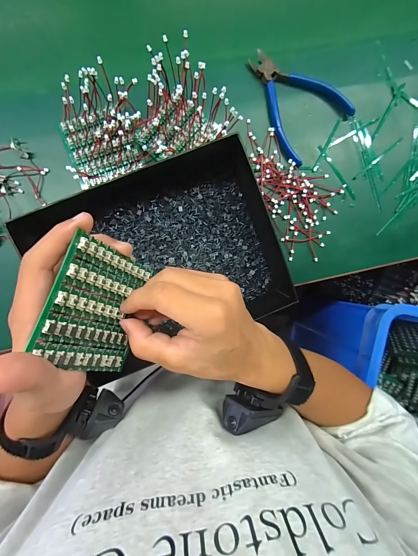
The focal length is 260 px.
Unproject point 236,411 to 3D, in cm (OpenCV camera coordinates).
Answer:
(2.5, 12.3, 24.4)

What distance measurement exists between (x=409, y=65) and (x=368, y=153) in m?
0.135

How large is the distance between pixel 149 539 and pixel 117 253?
18.4cm

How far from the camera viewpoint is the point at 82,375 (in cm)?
18.9

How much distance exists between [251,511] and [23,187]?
39.9cm

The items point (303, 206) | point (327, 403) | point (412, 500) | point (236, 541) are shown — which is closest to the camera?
point (236, 541)

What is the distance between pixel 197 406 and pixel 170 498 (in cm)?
8.5

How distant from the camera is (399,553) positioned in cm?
16.4

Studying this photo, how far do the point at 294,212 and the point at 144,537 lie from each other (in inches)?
13.83

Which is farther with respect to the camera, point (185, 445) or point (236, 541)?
point (185, 445)

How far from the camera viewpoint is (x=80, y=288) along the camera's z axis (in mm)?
172

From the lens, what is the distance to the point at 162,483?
19.1 cm

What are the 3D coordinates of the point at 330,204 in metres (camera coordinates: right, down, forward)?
(0.167, -0.101, 0.362)

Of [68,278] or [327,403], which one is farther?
[327,403]

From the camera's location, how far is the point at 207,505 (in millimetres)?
180

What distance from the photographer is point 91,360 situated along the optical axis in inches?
7.30

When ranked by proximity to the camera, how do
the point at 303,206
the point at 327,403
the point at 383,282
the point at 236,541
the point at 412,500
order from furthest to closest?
the point at 383,282, the point at 303,206, the point at 327,403, the point at 412,500, the point at 236,541

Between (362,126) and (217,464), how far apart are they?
0.435 metres

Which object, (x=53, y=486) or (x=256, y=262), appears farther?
(x=256, y=262)

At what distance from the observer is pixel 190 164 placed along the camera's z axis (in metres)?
0.293

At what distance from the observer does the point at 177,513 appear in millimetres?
174

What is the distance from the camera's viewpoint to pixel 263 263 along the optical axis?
32.5 cm

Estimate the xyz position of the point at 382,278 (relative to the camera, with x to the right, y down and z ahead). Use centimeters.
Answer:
(42.0, 0.1, 63.8)
